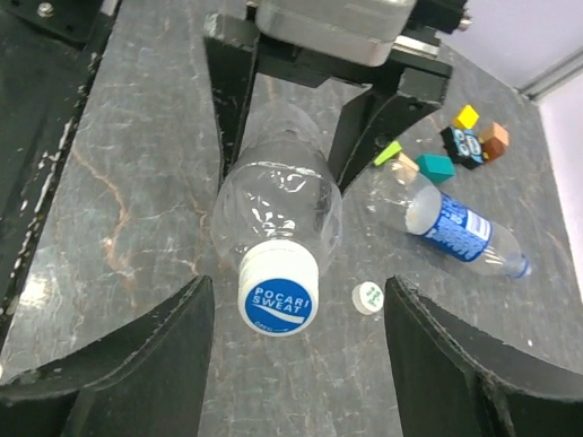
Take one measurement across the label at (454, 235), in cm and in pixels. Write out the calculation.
Physical size: about 5.2 cm
Edge pixels: (445, 251), (470, 210)
Apparent size = sqrt((470 - 445)^2 + (251 - 210)^2) = 48 px
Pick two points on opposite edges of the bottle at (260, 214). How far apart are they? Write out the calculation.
Physical size: about 5.7 cm
Edge pixels: (217, 200), (339, 239)
Apparent size = sqrt((339 - 217)^2 + (239 - 200)^2) = 128 px
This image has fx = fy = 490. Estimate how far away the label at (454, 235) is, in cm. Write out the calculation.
Depth = focal length * physical size / apparent size = 490 * 5.2 / 48 = 53.1 cm
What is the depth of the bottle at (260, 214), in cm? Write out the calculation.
Depth = focal length * physical size / apparent size = 490 * 5.7 / 128 = 21.8 cm
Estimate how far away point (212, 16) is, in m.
0.180
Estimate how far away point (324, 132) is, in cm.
52.9
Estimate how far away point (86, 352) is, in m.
0.087
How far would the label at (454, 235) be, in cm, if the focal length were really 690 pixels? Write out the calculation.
Depth = focal length * physical size / apparent size = 690 * 5.2 / 48 = 74.8 cm
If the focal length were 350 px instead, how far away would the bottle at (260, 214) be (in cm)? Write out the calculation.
Depth = focal length * physical size / apparent size = 350 * 5.7 / 128 = 15.6 cm
